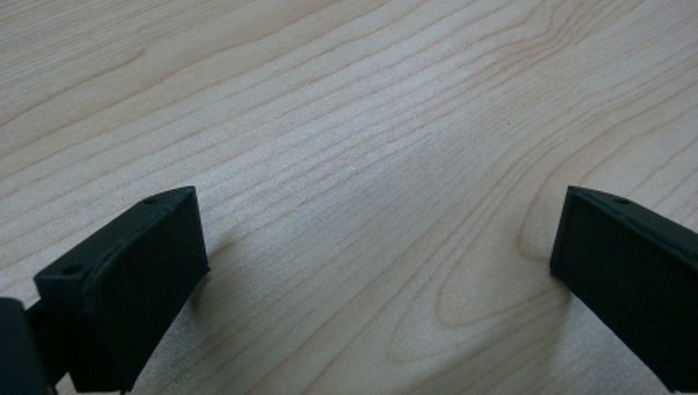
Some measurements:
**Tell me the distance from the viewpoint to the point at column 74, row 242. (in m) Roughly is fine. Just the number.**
0.10

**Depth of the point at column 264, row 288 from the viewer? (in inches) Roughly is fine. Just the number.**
4

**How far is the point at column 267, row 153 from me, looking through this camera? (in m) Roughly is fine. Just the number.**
0.11

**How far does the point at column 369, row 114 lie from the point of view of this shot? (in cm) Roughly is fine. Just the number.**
12

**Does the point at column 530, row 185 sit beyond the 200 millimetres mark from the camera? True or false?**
false

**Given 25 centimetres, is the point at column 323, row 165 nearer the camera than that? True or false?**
true

